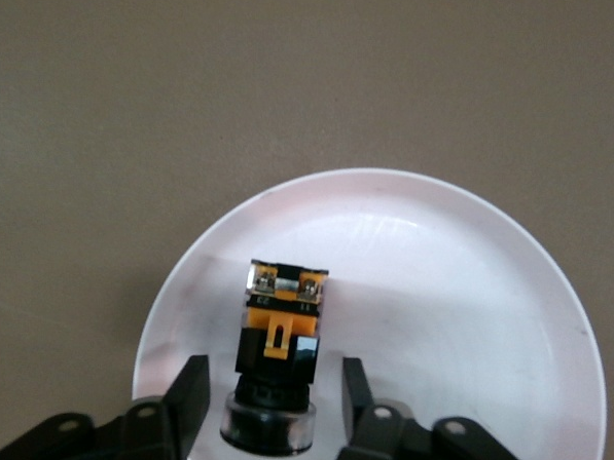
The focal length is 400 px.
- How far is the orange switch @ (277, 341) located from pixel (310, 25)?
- 14.1 cm
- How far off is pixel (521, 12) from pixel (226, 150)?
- 14.7 cm
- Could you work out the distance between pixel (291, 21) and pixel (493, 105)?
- 9.9 cm
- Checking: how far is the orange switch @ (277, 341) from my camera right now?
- 13.8 cm
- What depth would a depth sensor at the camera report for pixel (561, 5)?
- 17.9 cm
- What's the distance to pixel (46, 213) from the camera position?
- 18.3 cm
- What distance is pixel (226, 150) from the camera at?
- 18.1 cm
